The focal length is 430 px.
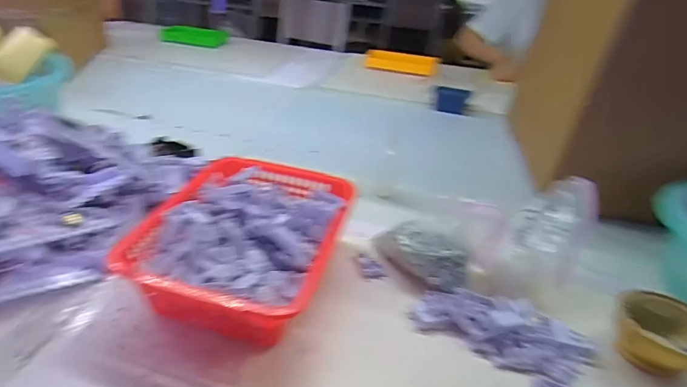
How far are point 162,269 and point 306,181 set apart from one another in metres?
0.264

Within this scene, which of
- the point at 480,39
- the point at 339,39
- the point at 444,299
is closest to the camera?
the point at 444,299

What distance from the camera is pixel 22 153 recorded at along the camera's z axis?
0.558 m

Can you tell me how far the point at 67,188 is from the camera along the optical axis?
571 millimetres

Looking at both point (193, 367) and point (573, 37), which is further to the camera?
point (573, 37)

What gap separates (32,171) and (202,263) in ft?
0.989

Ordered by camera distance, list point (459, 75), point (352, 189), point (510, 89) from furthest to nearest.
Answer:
point (459, 75)
point (510, 89)
point (352, 189)

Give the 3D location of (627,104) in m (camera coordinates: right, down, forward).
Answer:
(0.728, -0.227, 1.237)

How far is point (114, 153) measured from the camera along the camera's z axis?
0.648 meters

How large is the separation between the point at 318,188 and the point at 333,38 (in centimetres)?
186.3

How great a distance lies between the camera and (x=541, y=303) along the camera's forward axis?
56.9 centimetres

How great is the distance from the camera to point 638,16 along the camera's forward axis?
3.537 feet

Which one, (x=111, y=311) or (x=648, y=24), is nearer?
(x=111, y=311)

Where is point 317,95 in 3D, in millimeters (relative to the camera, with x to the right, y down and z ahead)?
(-82, -276, 1248)

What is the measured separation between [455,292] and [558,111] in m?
0.498

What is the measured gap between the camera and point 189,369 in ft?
1.394

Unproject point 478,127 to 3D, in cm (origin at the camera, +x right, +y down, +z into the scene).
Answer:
(32.9, -16.1, 113.6)

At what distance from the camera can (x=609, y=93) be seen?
1307mm

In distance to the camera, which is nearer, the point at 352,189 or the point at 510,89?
the point at 352,189

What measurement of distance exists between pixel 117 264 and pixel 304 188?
11.49 inches

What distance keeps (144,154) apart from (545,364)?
661 millimetres

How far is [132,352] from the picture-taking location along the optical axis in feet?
1.411

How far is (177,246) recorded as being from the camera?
47.8 cm
